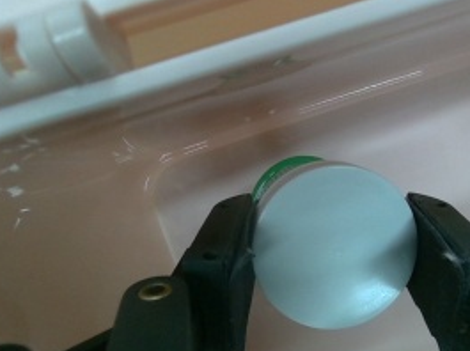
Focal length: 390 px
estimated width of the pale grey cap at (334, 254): 1.5 in
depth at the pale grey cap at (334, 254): 3.5 in
